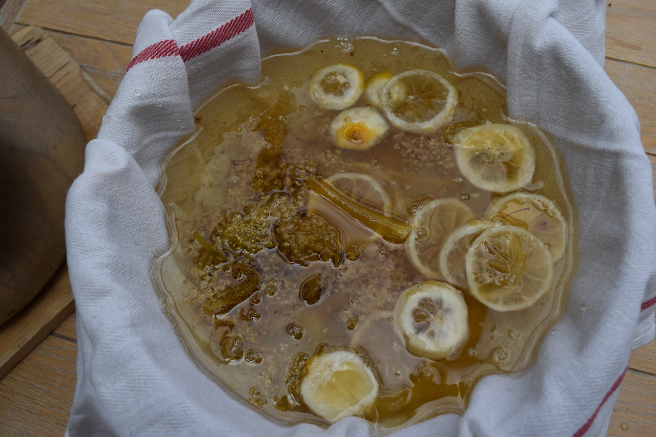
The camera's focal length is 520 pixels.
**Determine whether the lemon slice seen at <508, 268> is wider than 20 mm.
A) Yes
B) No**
A

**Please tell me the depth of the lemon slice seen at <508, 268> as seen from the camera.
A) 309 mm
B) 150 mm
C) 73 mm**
A

